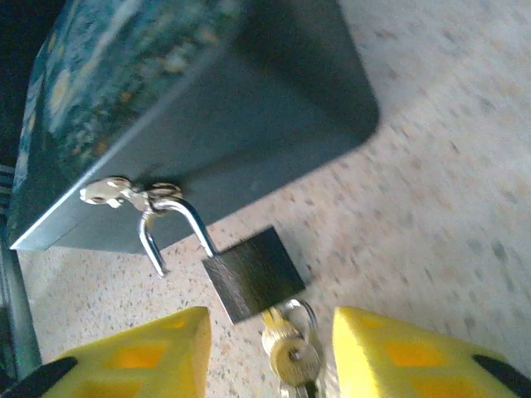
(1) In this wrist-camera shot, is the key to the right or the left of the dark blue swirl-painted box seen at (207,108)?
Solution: right
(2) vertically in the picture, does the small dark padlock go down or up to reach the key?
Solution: down
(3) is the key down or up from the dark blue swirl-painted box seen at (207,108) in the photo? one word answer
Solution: down
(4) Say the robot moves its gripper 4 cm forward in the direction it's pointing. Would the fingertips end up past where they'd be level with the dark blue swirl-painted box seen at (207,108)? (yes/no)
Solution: yes
